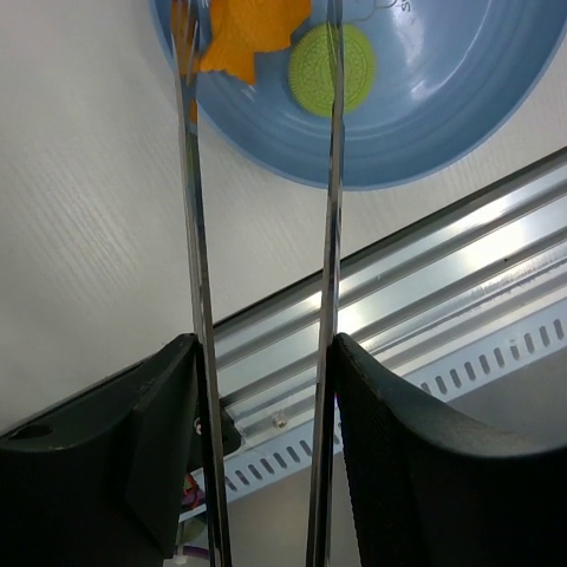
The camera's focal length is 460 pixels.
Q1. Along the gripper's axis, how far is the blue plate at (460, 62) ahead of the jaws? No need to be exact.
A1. about 16 centimeters

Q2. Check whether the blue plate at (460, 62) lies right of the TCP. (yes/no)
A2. yes

